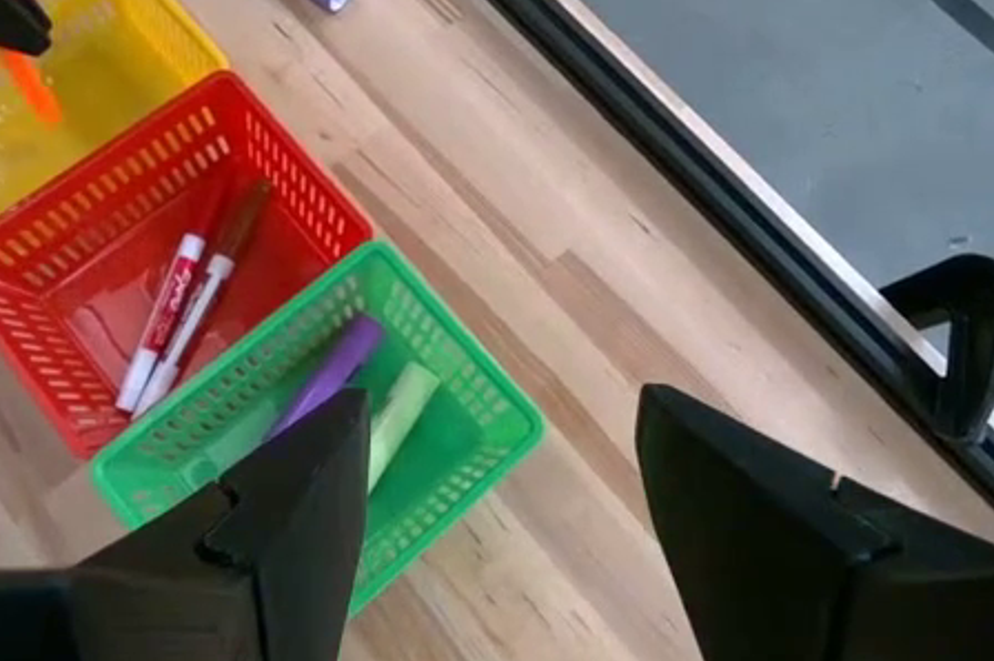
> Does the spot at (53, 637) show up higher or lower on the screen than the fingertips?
Lower.
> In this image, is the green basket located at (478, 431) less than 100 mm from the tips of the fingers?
No.
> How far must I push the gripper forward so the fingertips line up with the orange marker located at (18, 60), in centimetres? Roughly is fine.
27 cm.
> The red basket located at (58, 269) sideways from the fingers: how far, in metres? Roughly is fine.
Left: 0.20 m.
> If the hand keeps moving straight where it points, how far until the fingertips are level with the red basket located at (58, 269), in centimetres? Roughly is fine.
23 cm.
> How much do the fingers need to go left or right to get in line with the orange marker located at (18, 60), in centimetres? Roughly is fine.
Left: 22 cm.
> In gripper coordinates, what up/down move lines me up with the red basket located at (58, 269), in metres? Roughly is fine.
Down: 0.06 m.
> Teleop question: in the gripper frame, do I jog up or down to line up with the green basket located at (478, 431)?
Down.
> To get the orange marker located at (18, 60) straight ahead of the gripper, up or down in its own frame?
Up.
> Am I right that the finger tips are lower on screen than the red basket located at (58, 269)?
Yes.
